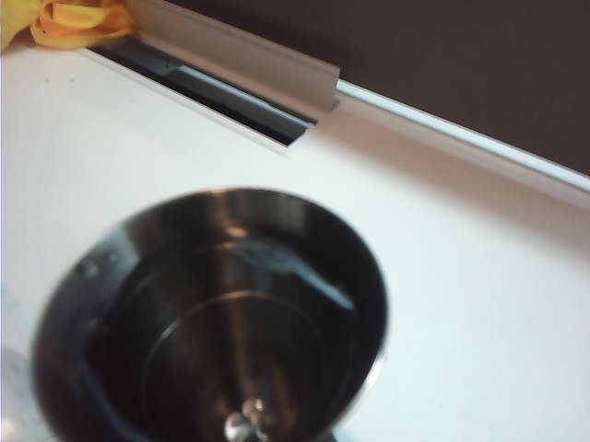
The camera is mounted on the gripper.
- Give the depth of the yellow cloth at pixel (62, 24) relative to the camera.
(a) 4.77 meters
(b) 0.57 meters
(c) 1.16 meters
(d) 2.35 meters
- b
